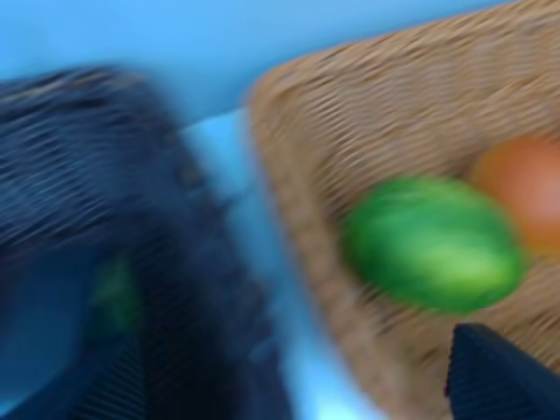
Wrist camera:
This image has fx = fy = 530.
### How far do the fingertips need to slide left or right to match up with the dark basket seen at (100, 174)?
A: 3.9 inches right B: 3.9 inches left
B

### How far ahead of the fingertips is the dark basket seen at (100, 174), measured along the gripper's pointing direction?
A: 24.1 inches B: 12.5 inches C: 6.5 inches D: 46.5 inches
C

